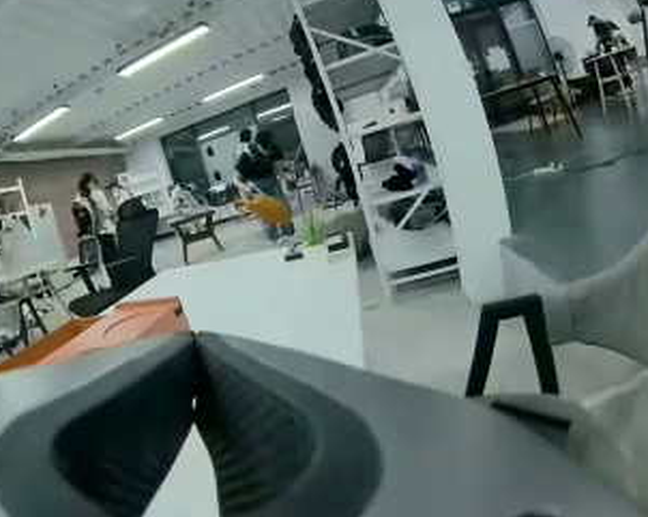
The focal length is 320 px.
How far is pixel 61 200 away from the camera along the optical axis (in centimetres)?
361.5

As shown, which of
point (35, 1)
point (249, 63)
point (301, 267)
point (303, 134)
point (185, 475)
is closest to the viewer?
point (185, 475)

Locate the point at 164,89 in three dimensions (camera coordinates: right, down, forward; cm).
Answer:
(-224.5, -248.9, 392.7)

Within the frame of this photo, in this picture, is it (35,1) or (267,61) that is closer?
(35,1)

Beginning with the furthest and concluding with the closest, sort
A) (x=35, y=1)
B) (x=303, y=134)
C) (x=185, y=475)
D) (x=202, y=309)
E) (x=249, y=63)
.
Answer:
(x=303, y=134) > (x=249, y=63) > (x=35, y=1) > (x=202, y=309) > (x=185, y=475)

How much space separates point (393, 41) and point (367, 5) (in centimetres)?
42.7

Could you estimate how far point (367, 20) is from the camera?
2.264 meters

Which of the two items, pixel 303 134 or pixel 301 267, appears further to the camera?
pixel 303 134

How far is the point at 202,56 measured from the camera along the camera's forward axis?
3789 mm

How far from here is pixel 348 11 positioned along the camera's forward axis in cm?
196.0

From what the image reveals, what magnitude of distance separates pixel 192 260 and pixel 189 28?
293.4 centimetres

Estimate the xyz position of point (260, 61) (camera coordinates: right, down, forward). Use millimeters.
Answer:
(-801, -2995, 4347)

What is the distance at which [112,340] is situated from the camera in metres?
0.375

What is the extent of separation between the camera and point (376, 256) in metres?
2.232

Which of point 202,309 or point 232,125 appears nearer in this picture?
point 202,309

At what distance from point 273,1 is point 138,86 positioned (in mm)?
2243

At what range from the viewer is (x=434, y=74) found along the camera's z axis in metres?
1.535

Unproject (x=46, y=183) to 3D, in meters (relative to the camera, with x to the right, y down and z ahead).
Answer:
(-3.928, -0.927, 3.427)

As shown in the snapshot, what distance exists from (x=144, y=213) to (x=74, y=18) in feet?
6.916

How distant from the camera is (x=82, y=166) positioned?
387.7 centimetres

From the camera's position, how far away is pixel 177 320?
45.7 cm

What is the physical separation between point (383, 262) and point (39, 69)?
13.382 feet

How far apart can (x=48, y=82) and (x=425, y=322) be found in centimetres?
467.9
